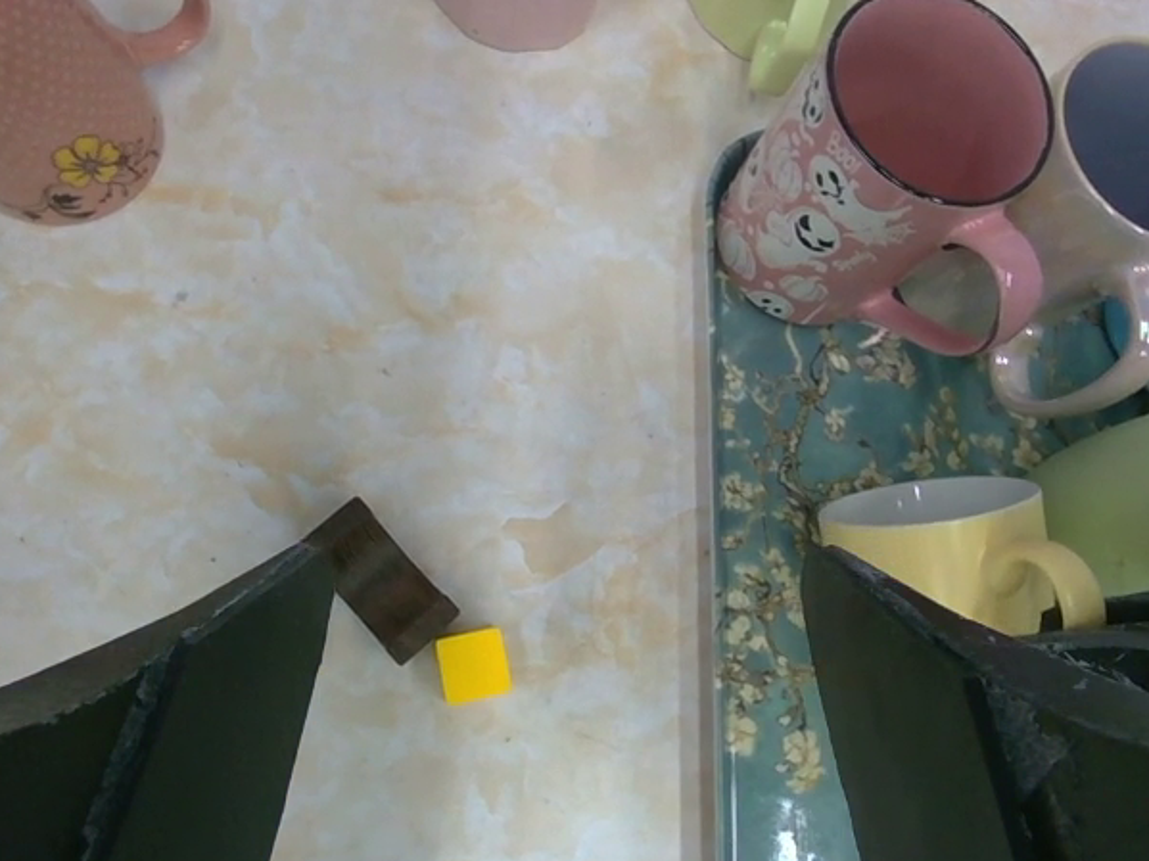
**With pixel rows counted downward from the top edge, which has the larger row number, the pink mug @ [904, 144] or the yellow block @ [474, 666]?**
the yellow block

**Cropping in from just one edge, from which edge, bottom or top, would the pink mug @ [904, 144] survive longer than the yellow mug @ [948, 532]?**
bottom

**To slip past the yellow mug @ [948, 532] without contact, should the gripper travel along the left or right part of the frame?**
left

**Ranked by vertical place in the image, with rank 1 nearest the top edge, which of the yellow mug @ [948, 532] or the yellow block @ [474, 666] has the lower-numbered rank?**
the yellow mug

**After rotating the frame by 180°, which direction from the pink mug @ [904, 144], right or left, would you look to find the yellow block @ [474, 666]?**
right

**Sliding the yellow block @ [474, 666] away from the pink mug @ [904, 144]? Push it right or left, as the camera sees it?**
left

